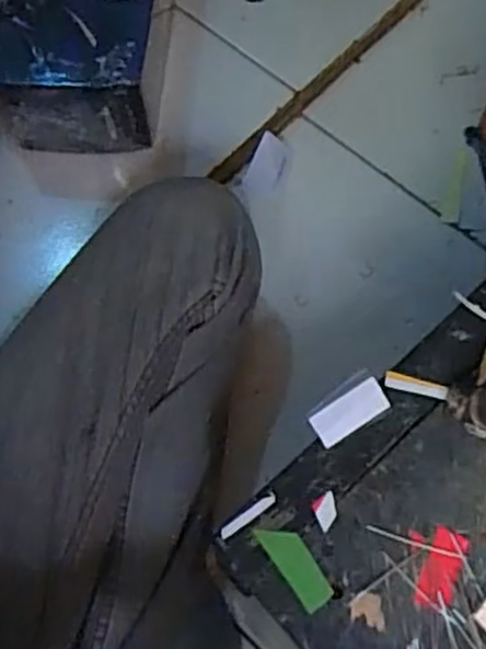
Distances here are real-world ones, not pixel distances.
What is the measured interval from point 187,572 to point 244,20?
0.547m

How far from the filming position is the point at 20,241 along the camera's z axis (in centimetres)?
68.7

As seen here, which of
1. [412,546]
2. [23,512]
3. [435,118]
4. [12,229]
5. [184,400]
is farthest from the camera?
[435,118]

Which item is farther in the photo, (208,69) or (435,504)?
(208,69)

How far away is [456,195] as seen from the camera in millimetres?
723

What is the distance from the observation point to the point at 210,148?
0.720m

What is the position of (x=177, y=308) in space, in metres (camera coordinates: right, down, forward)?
(-0.047, -0.012, 0.542)

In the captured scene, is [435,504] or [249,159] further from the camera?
[249,159]

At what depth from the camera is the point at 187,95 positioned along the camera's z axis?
2.379 feet

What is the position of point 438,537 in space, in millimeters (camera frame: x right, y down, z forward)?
(107, 116, 420)

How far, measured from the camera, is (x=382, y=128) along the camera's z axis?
0.760m

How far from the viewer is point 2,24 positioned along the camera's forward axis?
64.2 centimetres

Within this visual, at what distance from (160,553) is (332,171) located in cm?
39.7

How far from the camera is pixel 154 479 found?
545mm

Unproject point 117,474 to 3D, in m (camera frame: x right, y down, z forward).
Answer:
(-0.085, 0.101, 0.523)

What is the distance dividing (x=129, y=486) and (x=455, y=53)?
563 mm

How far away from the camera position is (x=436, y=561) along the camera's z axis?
1.361 ft

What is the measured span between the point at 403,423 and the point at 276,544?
0.327 ft

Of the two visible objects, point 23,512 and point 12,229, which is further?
point 12,229

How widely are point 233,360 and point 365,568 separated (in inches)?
8.41

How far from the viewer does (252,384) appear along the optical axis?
1.975ft

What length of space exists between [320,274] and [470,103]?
0.251m

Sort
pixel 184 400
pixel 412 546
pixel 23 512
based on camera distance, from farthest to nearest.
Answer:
pixel 184 400
pixel 23 512
pixel 412 546
